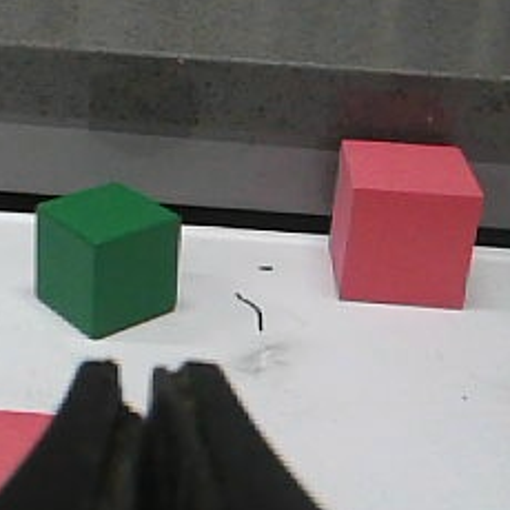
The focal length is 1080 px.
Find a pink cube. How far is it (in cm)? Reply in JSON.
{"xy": [409, 202], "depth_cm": 49.5}
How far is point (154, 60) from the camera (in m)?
0.552
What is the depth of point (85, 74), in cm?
55.8
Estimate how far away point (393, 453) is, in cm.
41.5
